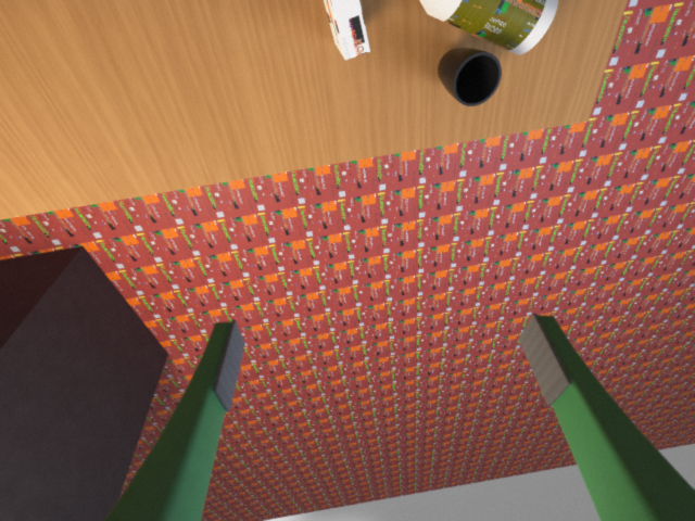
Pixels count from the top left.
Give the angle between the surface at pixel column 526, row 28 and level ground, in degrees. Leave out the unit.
18
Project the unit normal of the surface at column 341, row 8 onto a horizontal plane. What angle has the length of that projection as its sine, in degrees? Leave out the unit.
0
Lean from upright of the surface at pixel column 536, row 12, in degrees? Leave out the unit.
79
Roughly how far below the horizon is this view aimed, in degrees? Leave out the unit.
50
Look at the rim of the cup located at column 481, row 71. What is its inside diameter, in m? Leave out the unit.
0.048
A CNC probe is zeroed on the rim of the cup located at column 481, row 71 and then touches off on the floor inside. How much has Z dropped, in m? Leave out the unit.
0.070
